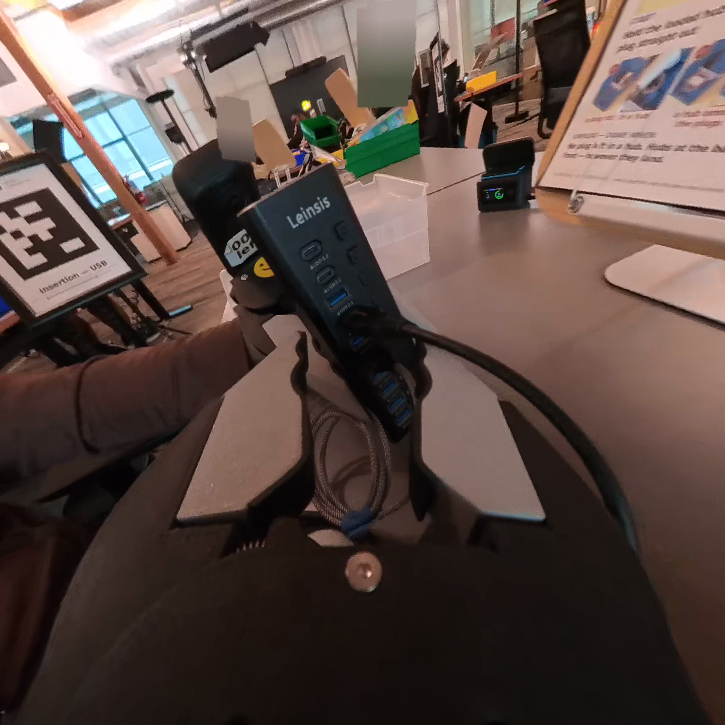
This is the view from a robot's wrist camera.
How much distance separates the camera from the black plug at x=370, y=320?

0.136 metres

Next: the grey table at x=549, y=313 or the spot at pixel x=532, y=371, which is closer to the camera?

The spot at pixel x=532, y=371

depth of the spot at pixel x=0, y=74

4.202 metres

depth from camera for the framed marker sign at x=47, y=243

0.654 metres

Could you estimate how far the spot at pixel x=683, y=210 is from the camera?

0.187 metres

Could you estimate how far the spot at pixel x=163, y=338 is from the camera?

2.635 metres

How far away from the viewer does the spot at pixel x=250, y=20 sit?

1.250 metres

